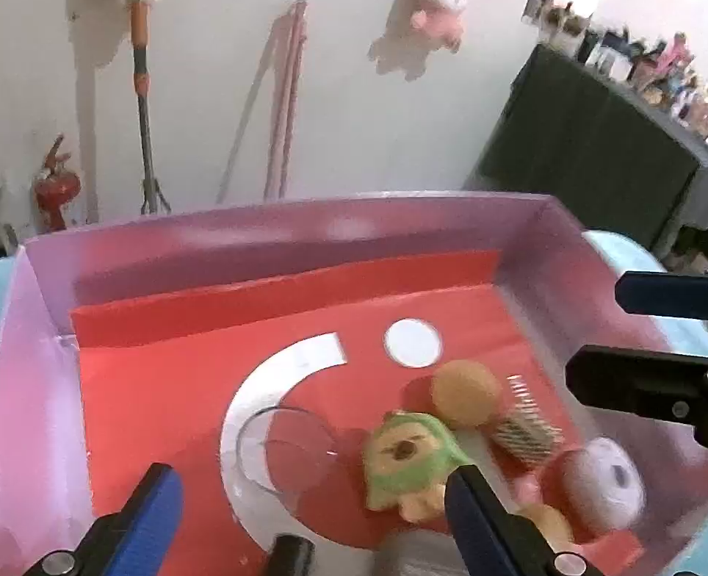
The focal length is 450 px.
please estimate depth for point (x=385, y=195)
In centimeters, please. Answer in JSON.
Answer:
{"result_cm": 23.7}
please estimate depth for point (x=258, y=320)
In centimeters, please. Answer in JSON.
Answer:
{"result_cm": 24.0}
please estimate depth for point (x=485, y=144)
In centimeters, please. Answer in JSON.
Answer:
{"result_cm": 152.1}
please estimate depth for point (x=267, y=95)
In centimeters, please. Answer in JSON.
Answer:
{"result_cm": 113.5}
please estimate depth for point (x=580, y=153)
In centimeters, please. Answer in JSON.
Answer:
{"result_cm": 117.7}
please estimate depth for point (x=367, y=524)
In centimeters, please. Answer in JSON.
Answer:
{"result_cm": 17.8}
